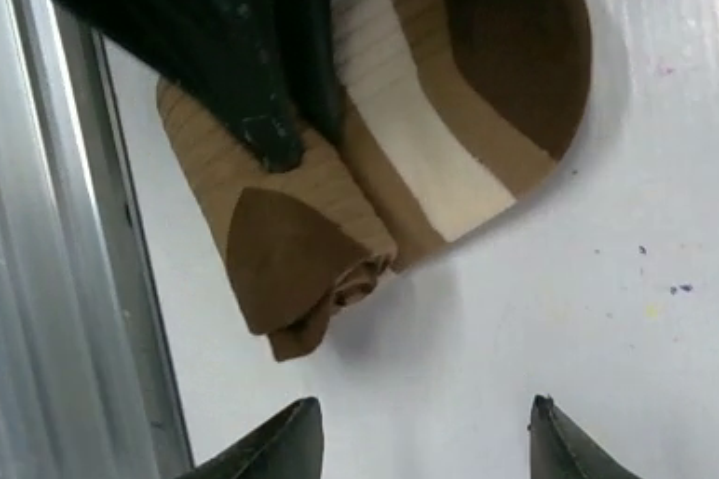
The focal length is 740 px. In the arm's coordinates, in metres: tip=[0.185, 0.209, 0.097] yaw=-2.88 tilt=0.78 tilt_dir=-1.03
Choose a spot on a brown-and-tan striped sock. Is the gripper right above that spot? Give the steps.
Brown-and-tan striped sock: at (464, 41)
Spot straight below the gripper: (509, 349)
Gap right in the picture ≈ -0.012 m
Gap up in the picture ≈ 0.092 m
Picture right, in the arm's axes = (cos(yaw), sin(yaw)) = (cos(-2.88), sin(-2.88)) = (-0.966, -0.259)
Picture up, in the arm's axes = (-sin(yaw), cos(yaw)) = (0.259, -0.966)
Move = gap right × picture right + gap up × picture up = -0.012 × (-0.966, -0.259) + 0.092 × (0.259, -0.966) = (0.035, -0.086) m
New position = tip + move = (0.185, 0.209) + (0.035, -0.086) = (0.220, 0.123) m
Length of the move = √(0.035² + (-0.086)²) = 0.093 m
Lined up (within 0.02 m)? 0.093 ≥ 0.02, so no
